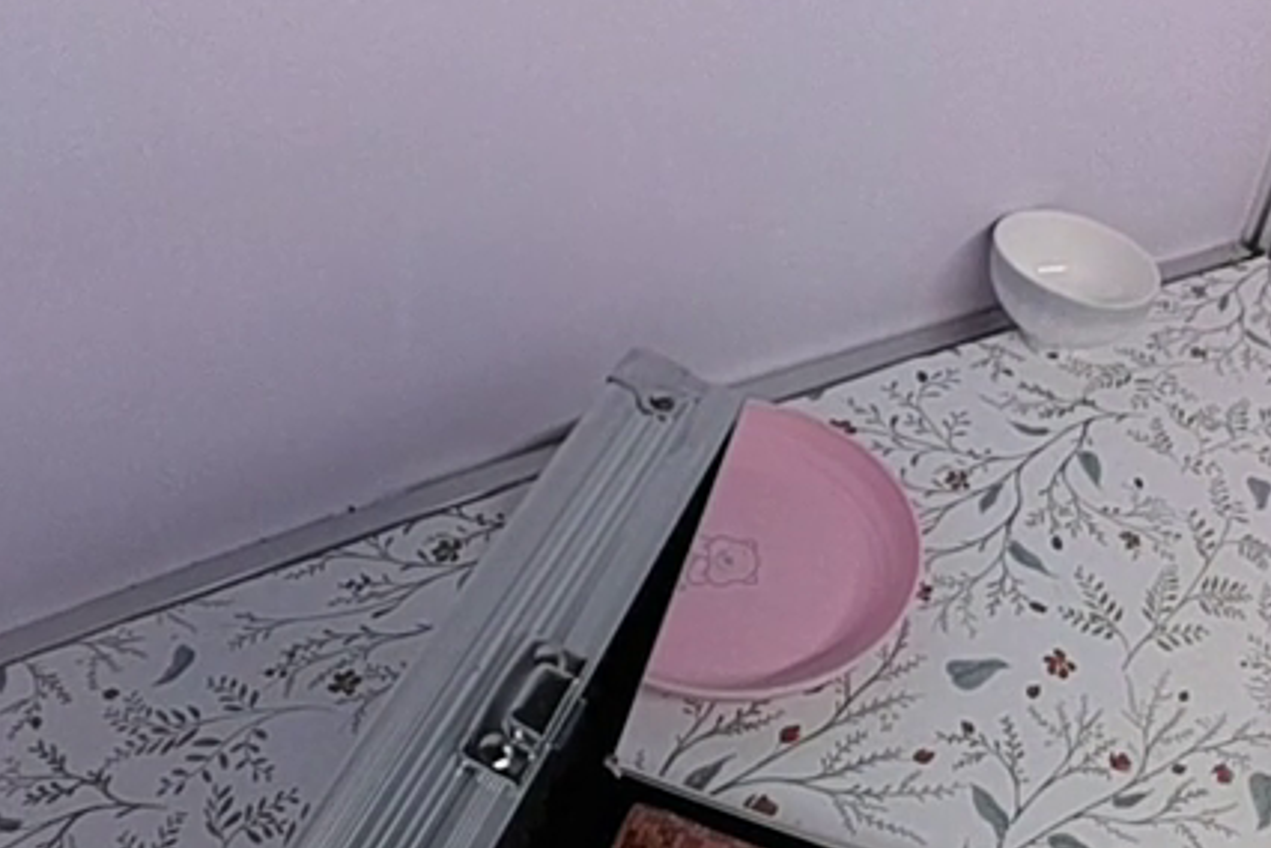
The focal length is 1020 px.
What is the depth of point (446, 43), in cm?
40.7
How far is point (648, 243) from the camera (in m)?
0.537
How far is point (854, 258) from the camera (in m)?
0.617
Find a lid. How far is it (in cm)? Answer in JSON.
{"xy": [398, 843], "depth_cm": 15.9}
